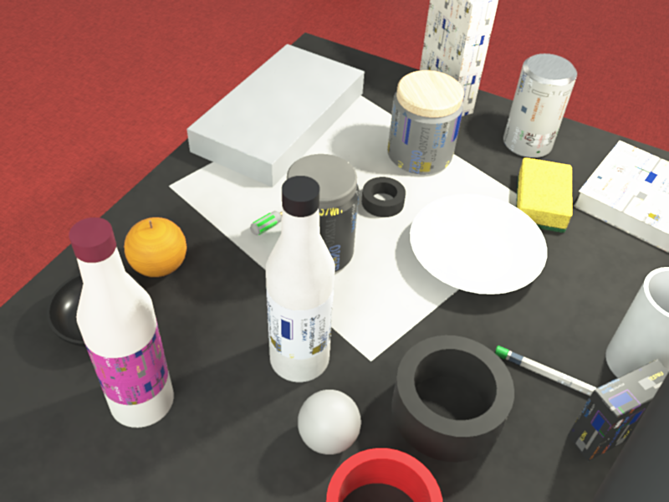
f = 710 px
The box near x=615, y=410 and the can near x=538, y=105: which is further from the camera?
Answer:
can
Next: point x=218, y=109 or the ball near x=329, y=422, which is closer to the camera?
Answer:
ball near x=329, y=422
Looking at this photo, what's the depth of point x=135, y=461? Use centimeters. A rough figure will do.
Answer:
64
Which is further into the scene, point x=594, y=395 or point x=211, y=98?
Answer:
point x=211, y=98
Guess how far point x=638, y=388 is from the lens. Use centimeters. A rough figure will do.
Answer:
62
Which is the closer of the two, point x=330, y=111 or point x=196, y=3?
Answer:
point x=330, y=111
